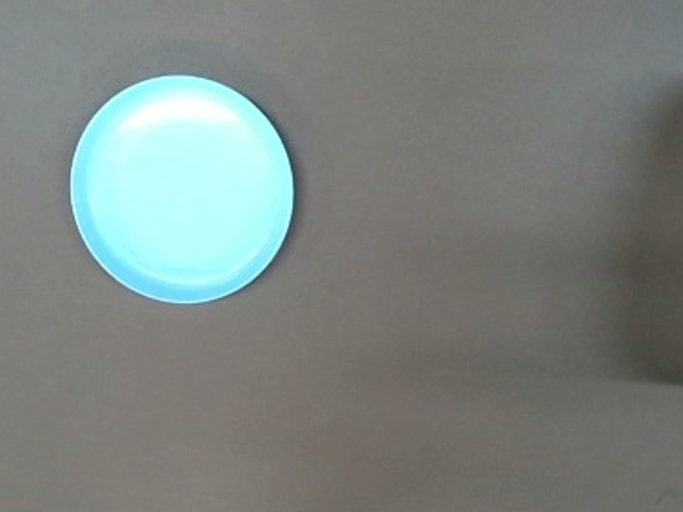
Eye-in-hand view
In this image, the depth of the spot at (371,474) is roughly 638 mm.
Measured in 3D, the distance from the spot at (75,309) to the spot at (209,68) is 239 mm.
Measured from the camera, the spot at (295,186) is 596 mm away.
